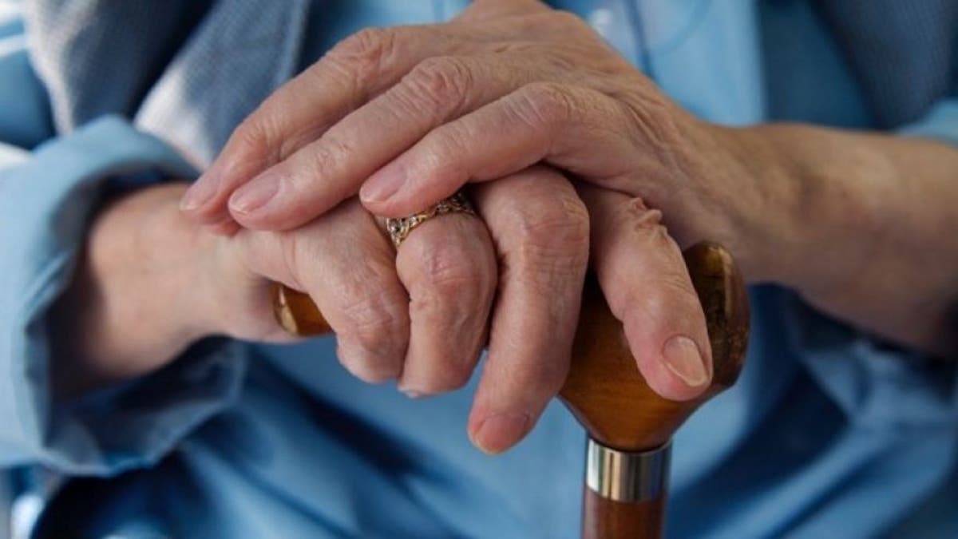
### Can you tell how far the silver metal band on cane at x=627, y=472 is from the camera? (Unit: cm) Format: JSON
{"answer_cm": 44.3}

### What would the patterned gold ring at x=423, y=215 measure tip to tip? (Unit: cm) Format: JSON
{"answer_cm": 2.0}

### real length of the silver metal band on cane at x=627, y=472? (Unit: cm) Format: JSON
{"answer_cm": 2.0}

